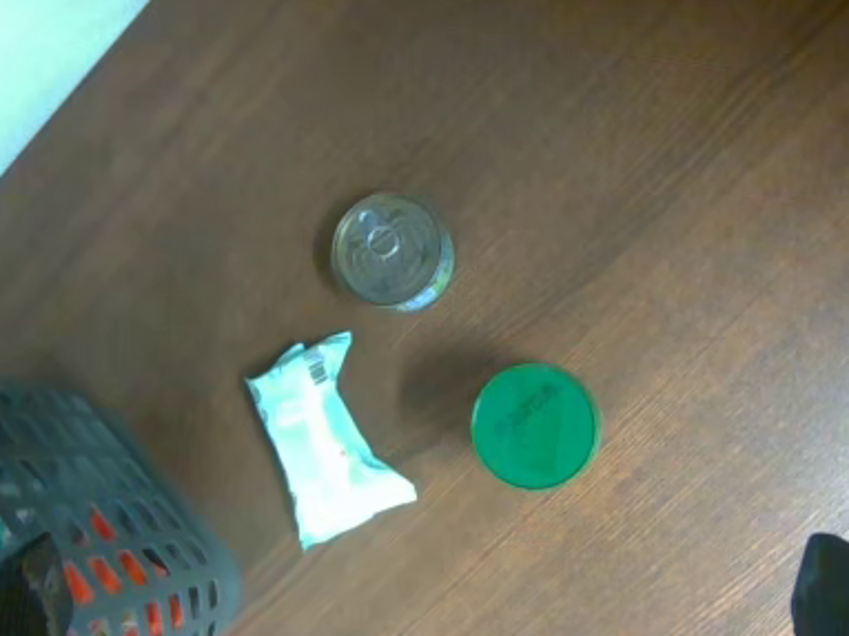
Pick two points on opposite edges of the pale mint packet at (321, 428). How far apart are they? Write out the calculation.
Physical size ≈ 12.2 cm
Edge pixels: (289, 349), (361, 523)
Apparent size = √((361 − 289)² + (523 − 349)²) = 188 px
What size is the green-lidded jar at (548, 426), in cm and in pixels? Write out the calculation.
Physical size ≈ 6.5 cm
Edge pixels: (473, 426), (599, 426)
Apparent size = 599 − 473 = 126 px
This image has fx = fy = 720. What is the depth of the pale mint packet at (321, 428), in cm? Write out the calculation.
Depth = focal length × physical size ÷ apparent size = 720 × 12.2 ÷ 188 = 46.7 cm
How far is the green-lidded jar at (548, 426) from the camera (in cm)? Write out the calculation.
Depth = focal length × physical size ÷ apparent size = 720 × 6.5 ÷ 126 = 37.1 cm
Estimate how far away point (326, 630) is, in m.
0.47
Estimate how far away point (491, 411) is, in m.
0.38
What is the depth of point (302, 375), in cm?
46.8
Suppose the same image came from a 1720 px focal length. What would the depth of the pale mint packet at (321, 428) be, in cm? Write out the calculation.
Depth = focal length × physical size ÷ apparent size = 1720 × 12.2 ÷ 188 = 111.6 cm
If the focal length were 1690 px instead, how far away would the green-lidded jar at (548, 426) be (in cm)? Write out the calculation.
Depth = focal length × physical size ÷ apparent size = 1690 × 6.5 ÷ 126 = 87.2 cm
